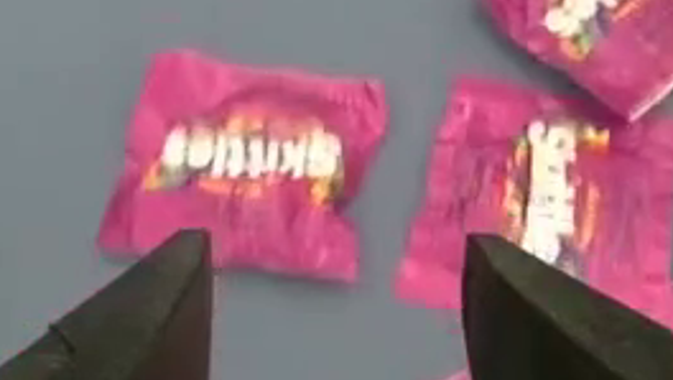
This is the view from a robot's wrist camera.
Find the distance between the spot at pixel [238, 136] and the camera. (Unit: m) Digits only. -> 0.263
Quick check: how far is the spot at pixel [416, 57] from the spot at pixel [95, 126]? (Unit: m) Digits only. -> 0.111
Which one is less deep in the scene, the spot at pixel [498, 284] or the spot at pixel [36, 42]? -> spot at pixel [498, 284]
